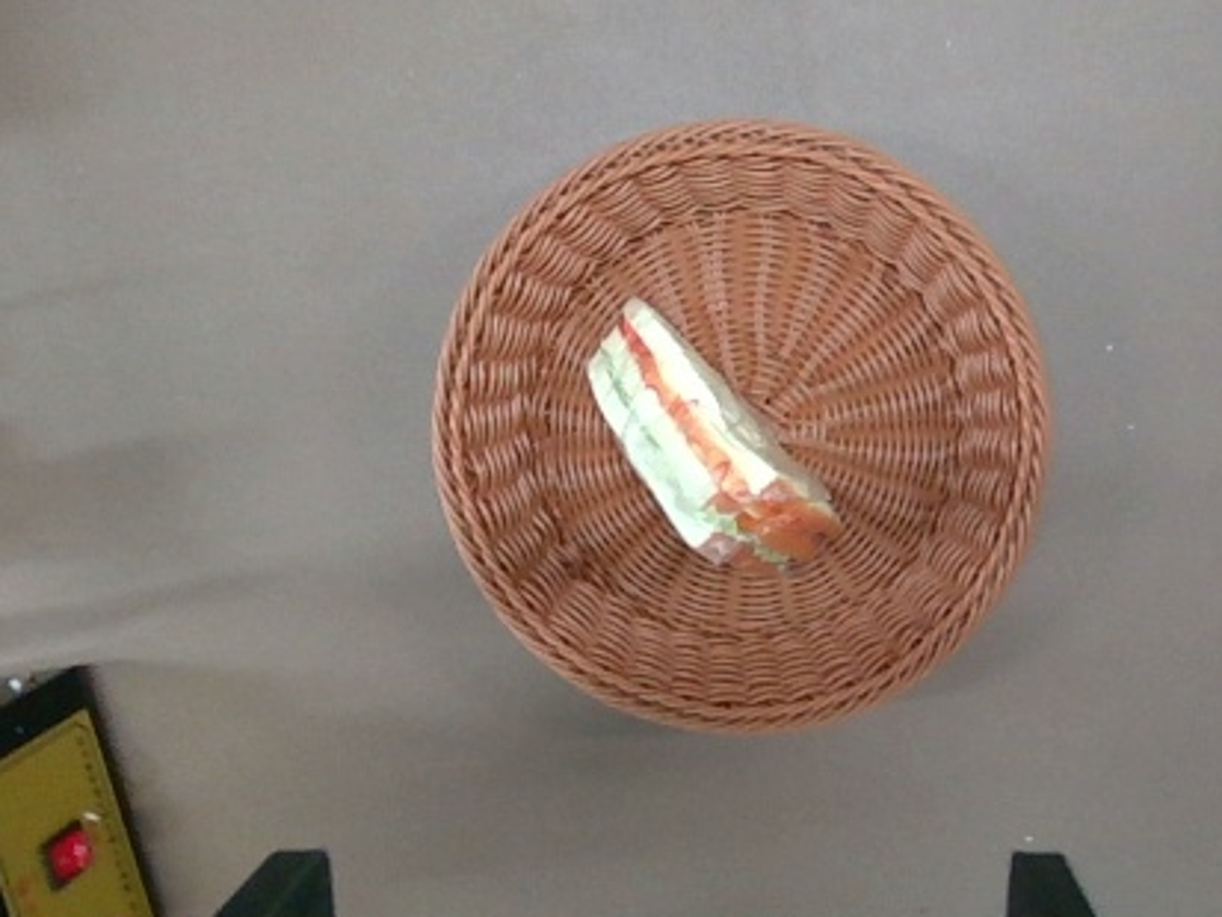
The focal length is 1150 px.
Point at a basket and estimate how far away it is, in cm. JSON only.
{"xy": [838, 294], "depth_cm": 57.6}
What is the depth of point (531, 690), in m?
0.631
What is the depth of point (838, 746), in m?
0.636
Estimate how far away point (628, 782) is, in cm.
64.1
